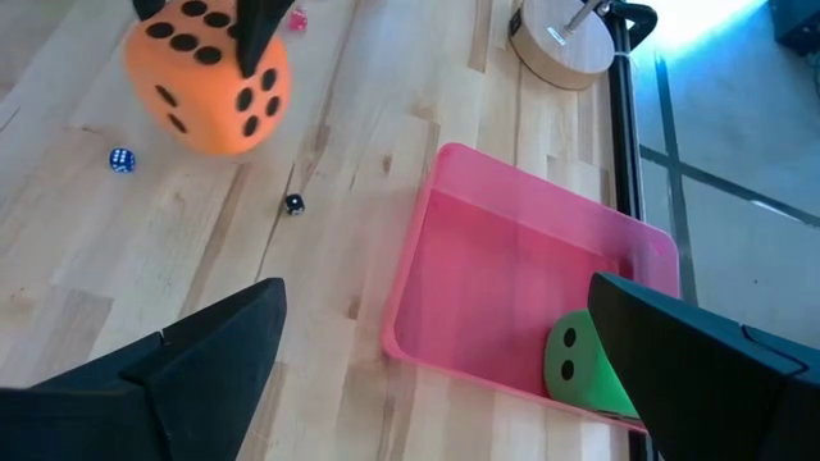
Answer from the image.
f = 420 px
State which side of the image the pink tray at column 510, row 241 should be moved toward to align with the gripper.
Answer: left
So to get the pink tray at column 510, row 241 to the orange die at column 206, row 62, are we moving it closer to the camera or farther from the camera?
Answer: closer
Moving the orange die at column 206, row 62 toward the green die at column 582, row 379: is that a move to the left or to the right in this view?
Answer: right
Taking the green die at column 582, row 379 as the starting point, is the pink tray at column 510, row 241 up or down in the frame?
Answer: up
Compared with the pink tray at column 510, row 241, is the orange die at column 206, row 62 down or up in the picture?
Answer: up
